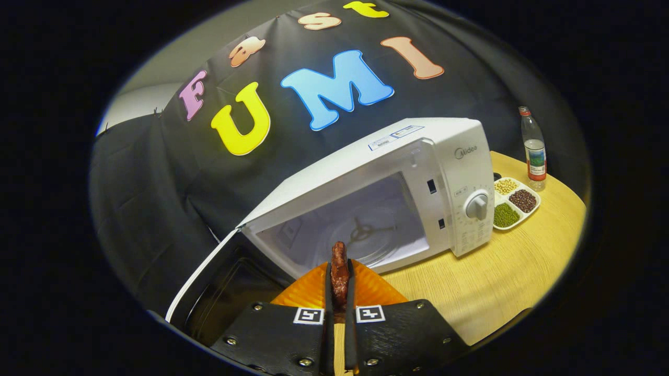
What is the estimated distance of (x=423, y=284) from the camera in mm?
219

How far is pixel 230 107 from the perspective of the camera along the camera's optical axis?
0.544 metres

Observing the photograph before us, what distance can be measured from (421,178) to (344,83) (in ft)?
1.748

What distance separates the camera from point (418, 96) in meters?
0.463

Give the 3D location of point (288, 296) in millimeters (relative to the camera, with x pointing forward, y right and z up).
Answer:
(80, -30, -68)

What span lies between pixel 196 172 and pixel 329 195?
86.8 centimetres

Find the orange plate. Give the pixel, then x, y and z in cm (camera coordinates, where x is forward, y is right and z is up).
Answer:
(308, 292), at (8.7, -1.9, -6.8)

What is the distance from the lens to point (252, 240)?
0.245m

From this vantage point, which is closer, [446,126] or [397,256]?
[446,126]

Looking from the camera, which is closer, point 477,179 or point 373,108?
point 477,179

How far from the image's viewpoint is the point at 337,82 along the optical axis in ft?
1.570

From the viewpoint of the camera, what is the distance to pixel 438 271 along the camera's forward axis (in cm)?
22.4

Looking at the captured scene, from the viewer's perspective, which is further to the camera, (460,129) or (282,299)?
(460,129)

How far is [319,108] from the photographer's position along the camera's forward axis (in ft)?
1.736

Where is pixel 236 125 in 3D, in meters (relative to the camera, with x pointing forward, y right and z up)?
(0.576, -0.439, 0.338)

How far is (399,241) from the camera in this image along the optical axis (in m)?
0.294

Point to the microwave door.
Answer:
(220,282)

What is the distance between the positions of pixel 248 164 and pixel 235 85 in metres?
0.449

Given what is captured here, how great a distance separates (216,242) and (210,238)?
42 millimetres
